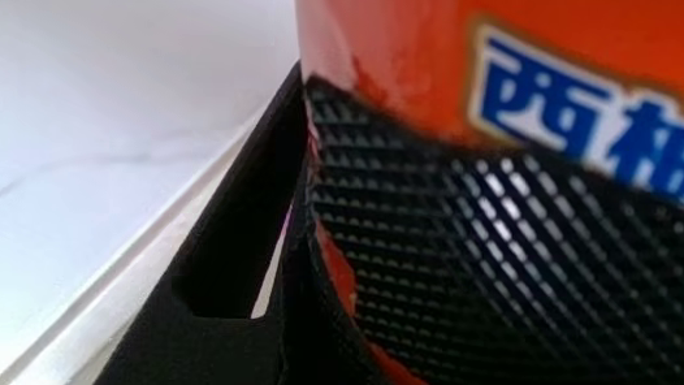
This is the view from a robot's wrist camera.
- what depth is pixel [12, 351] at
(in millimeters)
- 661 millimetres
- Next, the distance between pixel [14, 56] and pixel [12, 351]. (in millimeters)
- 239 millimetres
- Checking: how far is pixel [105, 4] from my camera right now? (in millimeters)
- 546 millimetres
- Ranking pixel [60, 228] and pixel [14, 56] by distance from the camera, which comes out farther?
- Pixel [60, 228]
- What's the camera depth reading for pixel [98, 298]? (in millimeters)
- 677 millimetres
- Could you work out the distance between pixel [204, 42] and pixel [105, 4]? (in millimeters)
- 81 millimetres
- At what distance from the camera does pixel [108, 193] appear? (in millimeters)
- 630 millimetres
